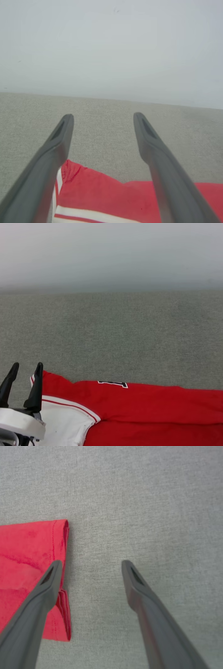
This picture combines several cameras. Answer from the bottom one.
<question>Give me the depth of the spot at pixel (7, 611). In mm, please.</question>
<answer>The range from the camera to the spot at pixel (7, 611) is 170 millimetres.</answer>
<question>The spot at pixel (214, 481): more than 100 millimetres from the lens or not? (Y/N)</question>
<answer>Y</answer>
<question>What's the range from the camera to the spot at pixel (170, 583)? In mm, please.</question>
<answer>Relative to the camera, the spot at pixel (170, 583) sits at a depth of 164 millimetres.</answer>
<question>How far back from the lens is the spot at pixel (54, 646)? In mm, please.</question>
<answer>The depth of the spot at pixel (54, 646) is 168 millimetres.</answer>
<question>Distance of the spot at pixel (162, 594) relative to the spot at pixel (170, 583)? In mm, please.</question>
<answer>The direct distance between the spot at pixel (170, 583) and the spot at pixel (162, 594) works out to 14 millimetres.</answer>
